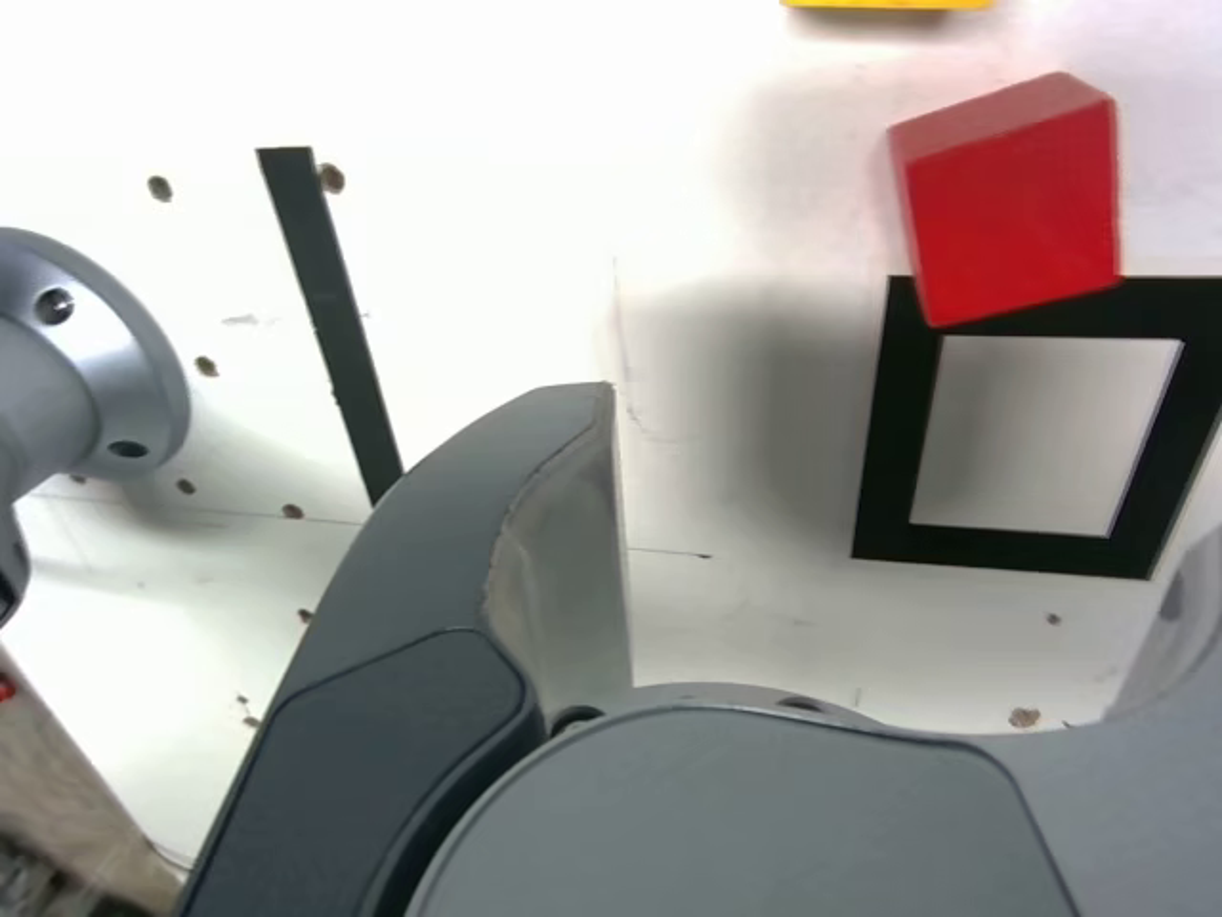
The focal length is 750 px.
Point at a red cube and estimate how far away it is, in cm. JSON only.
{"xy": [1007, 172], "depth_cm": 15.6}
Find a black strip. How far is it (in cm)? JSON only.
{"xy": [291, 172], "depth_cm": 23.2}
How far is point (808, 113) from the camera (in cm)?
19.3
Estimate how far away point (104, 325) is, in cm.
26.7
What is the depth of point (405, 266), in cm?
24.2
